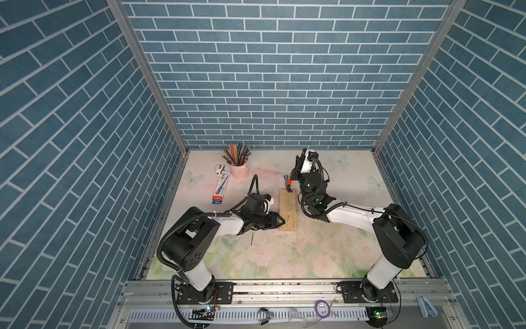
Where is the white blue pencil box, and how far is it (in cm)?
(218, 195), 100.9 cm
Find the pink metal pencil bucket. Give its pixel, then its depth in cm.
(239, 173), 103.2 cm
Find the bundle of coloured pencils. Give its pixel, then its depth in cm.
(234, 155), 104.4 cm
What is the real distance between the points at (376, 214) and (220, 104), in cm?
86.5
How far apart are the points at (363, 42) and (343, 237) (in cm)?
81.8
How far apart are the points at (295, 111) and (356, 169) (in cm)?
48.1
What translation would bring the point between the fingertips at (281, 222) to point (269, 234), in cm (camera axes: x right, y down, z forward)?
-5.3, 5.4, -0.1
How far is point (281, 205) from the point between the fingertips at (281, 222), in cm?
8.5
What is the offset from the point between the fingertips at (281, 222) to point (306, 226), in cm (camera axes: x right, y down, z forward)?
11.7, 2.3, 2.6
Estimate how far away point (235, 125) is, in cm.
113.8
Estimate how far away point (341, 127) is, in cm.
114.1
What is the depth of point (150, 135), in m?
0.93
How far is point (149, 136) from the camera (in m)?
0.93
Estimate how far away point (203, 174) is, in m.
1.11
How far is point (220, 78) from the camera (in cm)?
92.6
